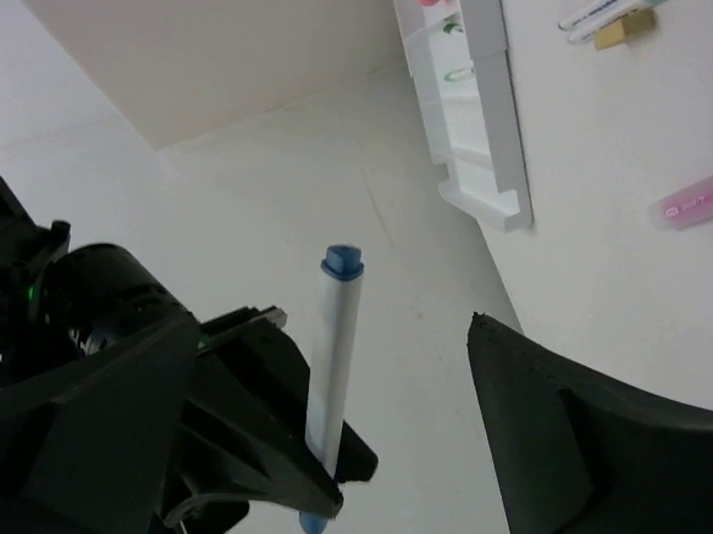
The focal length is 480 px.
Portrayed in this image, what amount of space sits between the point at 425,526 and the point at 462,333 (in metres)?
0.308

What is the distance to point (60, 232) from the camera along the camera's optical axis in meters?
0.283

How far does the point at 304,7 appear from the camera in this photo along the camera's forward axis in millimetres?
774

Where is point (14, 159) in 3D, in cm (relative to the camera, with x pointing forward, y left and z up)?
(97.7, 71.5, 22.5)

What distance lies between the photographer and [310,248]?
88.5cm

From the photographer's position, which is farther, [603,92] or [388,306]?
[388,306]

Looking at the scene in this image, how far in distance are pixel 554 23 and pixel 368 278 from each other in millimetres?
529

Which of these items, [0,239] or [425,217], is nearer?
[0,239]

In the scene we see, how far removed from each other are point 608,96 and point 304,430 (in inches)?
13.73

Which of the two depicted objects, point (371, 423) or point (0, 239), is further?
point (371, 423)

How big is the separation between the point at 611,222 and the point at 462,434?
47.1 cm

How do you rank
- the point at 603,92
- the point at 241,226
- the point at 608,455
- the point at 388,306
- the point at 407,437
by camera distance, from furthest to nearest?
the point at 241,226, the point at 388,306, the point at 407,437, the point at 603,92, the point at 608,455

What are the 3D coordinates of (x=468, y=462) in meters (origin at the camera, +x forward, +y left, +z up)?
(0.759, -0.177, -0.310)

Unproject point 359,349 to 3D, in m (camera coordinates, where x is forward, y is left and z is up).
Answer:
(0.827, -0.005, -0.142)

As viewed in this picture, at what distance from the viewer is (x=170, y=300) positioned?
0.248 metres

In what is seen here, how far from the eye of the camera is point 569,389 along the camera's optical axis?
85 millimetres

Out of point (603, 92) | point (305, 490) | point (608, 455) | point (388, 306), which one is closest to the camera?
point (608, 455)

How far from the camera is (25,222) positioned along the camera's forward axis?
0.877 feet

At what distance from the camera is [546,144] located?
1.616ft

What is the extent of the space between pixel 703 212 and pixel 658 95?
8.5 cm

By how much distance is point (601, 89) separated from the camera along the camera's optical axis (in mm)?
380

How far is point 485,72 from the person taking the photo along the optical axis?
1.700 ft
